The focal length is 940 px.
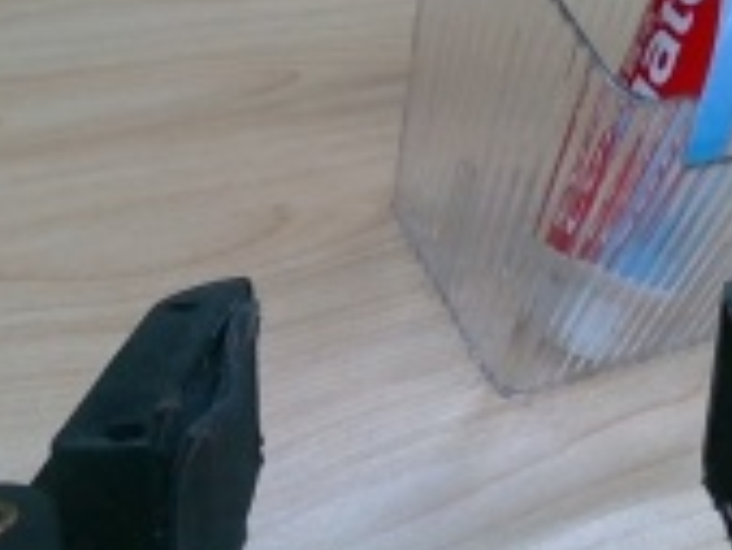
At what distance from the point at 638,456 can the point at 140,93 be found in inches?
7.53

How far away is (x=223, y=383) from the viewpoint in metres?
0.086

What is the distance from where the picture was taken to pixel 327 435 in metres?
0.237

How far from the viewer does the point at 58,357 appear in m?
0.241

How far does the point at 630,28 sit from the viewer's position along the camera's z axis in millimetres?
277

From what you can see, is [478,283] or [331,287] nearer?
[478,283]

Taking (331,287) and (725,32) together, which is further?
(331,287)

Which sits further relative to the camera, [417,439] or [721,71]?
[417,439]

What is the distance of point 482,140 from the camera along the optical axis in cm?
22.1

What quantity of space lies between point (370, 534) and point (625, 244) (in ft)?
0.294

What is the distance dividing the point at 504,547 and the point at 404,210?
0.104 m

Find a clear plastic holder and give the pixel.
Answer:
(677, 106)

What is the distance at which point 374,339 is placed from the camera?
25.8 cm

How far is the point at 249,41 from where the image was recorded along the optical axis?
33.5cm

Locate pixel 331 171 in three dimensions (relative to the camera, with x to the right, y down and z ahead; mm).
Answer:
(-11, -33, 299)

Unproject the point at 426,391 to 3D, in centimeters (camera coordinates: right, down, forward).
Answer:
(1.6, 3.1, 25.0)

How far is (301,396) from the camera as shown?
24.3cm

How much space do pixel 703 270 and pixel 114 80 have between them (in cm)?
19.4
